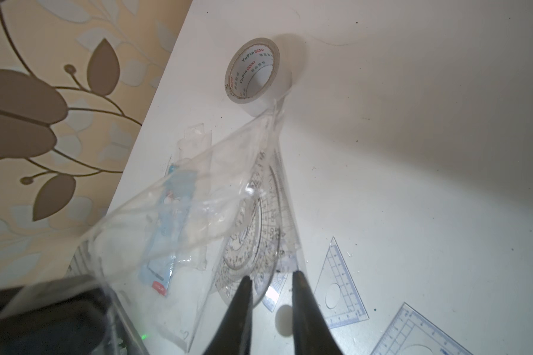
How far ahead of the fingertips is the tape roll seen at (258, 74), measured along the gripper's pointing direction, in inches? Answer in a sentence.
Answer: Along the tool axis, the tape roll seen at (258, 74) sits beyond the tool tip by 12.5 inches.
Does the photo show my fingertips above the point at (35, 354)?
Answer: Yes.
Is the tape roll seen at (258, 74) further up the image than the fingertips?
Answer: Yes.
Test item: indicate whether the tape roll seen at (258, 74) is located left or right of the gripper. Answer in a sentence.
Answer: The side of the gripper that the tape roll seen at (258, 74) is on is the left.
